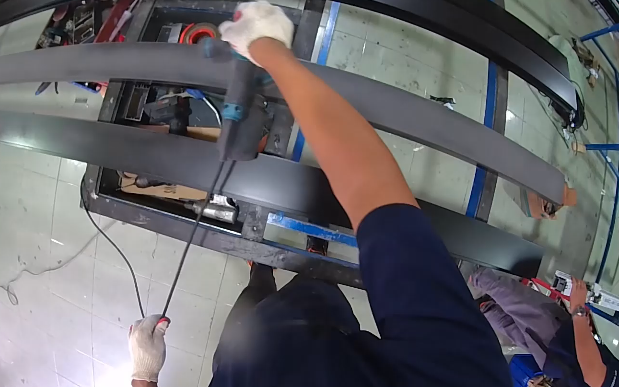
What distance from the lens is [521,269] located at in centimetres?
70.1

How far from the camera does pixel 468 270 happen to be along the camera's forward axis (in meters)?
0.734

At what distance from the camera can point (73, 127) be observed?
1.820 feet

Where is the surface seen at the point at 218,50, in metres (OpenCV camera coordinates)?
(-0.169, -0.289, 0.515)

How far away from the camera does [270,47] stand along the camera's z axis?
397mm

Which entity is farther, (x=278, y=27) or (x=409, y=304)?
(x=278, y=27)

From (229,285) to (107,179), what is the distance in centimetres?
88.4

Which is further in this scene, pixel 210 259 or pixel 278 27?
pixel 210 259

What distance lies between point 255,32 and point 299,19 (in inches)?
12.72

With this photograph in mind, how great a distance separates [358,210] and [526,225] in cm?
192.9

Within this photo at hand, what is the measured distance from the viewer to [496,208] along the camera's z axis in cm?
148.3

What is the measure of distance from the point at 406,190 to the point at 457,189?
1.409 m

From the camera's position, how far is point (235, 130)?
516 millimetres

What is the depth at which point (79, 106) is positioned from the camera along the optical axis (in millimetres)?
1269

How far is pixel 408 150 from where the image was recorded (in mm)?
1496

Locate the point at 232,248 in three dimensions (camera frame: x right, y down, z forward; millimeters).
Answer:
(-178, 128, 663)

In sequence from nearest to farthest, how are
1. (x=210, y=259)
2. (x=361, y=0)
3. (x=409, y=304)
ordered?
1. (x=409, y=304)
2. (x=361, y=0)
3. (x=210, y=259)

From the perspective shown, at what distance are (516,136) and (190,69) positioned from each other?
186.1 cm

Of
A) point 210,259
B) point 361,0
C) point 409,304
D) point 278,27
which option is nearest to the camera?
point 409,304

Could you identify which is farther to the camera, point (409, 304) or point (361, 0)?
point (361, 0)

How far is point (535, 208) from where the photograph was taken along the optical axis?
1.431 metres

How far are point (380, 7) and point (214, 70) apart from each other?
0.459 m

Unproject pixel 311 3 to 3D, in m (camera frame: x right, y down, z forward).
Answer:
(0.025, -0.492, 0.647)
